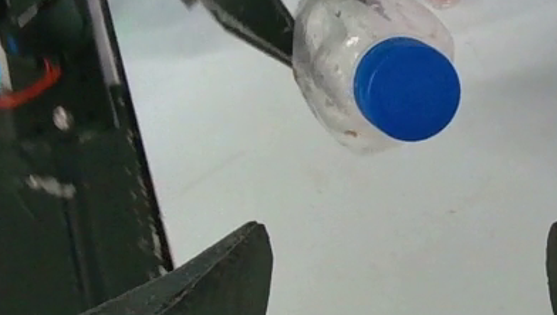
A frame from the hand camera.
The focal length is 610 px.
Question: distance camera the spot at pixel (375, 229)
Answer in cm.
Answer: 48.8

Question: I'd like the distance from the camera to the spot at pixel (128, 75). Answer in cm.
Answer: 56.4

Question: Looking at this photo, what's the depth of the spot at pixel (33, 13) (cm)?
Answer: 49.4

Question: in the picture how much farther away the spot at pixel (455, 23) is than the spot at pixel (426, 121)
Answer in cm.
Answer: 40.1

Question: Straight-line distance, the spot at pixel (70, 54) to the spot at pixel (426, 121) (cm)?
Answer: 44.7

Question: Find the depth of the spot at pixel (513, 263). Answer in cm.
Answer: 46.7

